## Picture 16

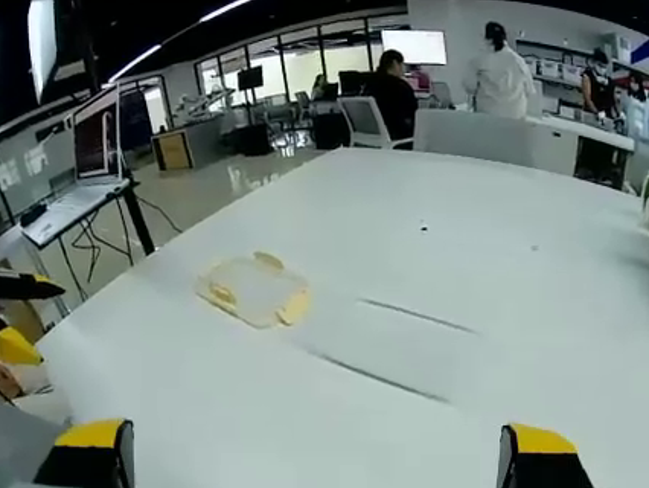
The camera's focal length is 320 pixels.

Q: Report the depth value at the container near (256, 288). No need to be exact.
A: About 0.5 m.
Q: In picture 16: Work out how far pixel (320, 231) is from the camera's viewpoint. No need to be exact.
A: Around 0.6 m.
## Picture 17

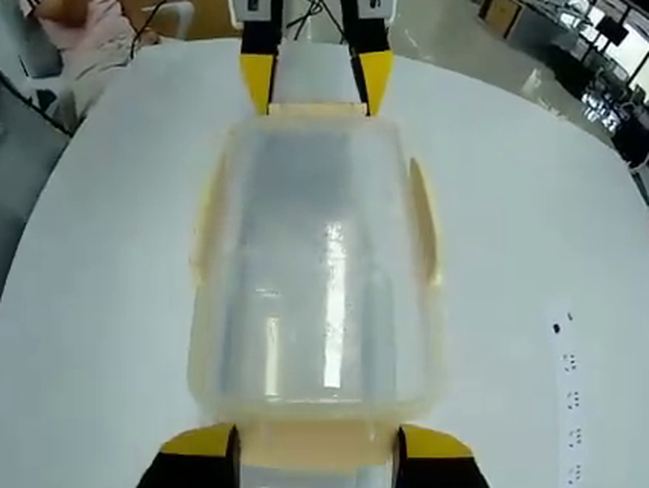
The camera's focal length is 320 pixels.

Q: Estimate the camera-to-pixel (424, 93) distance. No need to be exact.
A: I'd say 0.5 m.
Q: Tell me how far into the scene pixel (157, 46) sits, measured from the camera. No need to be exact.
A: It's 0.4 m away.
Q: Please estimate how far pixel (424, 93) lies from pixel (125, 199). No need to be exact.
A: They're about 0.4 m apart.
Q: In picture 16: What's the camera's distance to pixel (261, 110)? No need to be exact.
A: About 5.4 m from the camera.
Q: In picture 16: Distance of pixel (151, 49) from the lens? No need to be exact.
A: It's about 4.7 m away.
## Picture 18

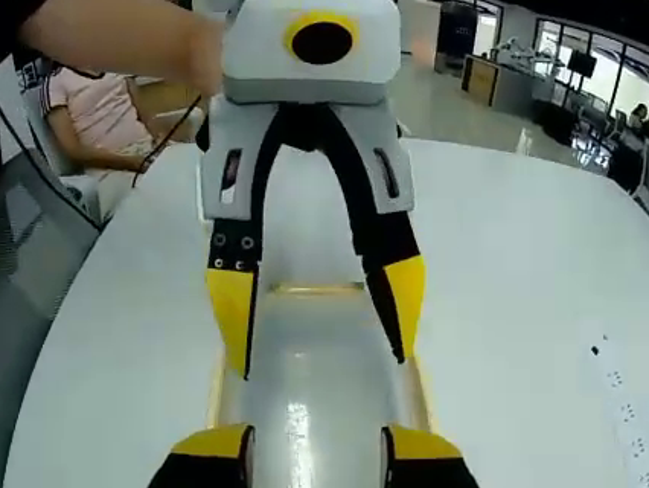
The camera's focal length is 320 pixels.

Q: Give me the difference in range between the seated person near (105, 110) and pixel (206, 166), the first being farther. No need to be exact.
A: Roughly 0.7 m.
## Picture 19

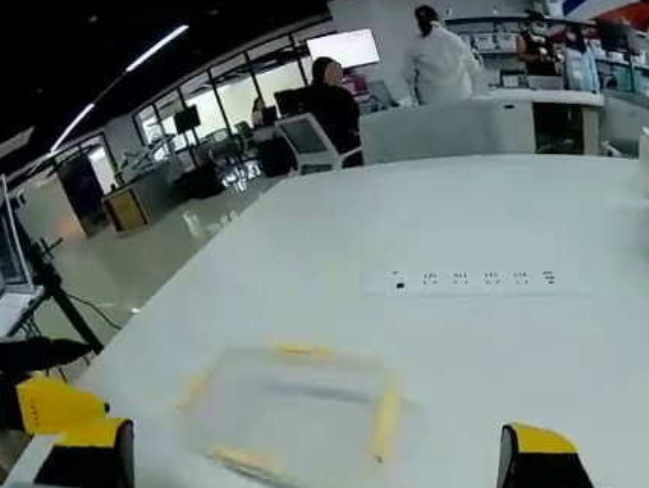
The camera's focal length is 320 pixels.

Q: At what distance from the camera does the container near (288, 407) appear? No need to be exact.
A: About 0.3 m from the camera.
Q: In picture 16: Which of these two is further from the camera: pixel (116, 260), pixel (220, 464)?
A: Pixel (116, 260) is deeper.
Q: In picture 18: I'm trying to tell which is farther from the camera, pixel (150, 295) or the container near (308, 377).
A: Pixel (150, 295).
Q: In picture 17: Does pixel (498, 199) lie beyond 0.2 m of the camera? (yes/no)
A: yes
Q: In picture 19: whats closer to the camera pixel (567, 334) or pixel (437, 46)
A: Pixel (567, 334), by the look of it.
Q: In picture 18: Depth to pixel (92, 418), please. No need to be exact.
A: 0.2 m from the camera.
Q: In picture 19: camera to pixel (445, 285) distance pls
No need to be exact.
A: That's 0.4 m.
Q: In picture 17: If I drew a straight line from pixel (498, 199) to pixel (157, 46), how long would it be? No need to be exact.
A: My estimate is 0.6 m.
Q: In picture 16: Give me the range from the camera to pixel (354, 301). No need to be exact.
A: The depth is 0.4 m.
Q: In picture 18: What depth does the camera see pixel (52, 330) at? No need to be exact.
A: Maybe 0.2 m.
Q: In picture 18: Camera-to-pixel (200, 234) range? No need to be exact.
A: Close to 0.4 m.
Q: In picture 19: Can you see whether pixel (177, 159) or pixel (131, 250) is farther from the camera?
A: Pixel (177, 159), it's more distant.
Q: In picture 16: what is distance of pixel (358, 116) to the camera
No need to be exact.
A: The camera is 2.2 m from pixel (358, 116).
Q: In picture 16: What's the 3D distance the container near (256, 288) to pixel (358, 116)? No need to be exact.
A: The distance is about 2.1 m.
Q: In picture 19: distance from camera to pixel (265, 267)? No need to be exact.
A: Somewhere near 0.6 m.
